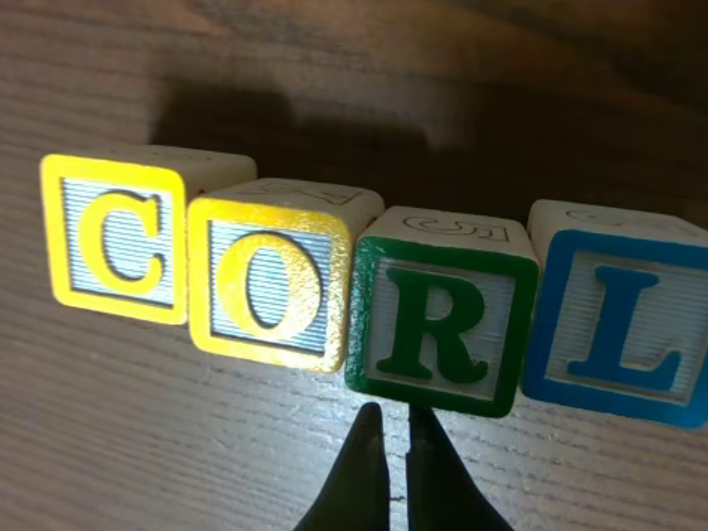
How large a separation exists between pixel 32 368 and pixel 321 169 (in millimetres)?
109

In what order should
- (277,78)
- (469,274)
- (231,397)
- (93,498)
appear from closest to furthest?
(469,274) → (277,78) → (231,397) → (93,498)

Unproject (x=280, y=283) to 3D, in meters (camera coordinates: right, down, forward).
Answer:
(-0.013, 0.003, 0.086)

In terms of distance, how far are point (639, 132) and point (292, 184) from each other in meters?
0.071

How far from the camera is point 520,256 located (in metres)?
0.072

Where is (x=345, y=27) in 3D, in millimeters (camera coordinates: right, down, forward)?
(-2, -49, 100)

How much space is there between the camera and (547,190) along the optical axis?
0.099m

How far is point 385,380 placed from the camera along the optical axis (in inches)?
3.25

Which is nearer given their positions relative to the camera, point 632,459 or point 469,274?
point 469,274

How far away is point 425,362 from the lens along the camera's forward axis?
0.080 metres

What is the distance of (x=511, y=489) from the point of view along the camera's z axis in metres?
0.120

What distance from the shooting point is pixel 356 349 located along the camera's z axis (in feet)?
0.271

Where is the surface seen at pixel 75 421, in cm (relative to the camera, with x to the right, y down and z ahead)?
(-8.3, 4.7, 15.0)

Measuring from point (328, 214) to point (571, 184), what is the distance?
0.052 metres

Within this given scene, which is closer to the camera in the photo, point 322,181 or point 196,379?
point 322,181

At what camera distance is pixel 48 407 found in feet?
0.495

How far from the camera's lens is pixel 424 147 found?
10.3cm

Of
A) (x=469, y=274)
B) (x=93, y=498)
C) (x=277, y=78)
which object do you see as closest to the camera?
(x=469, y=274)

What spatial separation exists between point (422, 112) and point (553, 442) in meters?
0.082

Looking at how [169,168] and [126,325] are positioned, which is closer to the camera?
[169,168]

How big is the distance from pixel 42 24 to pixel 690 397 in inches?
6.06

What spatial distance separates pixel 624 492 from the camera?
0.370ft
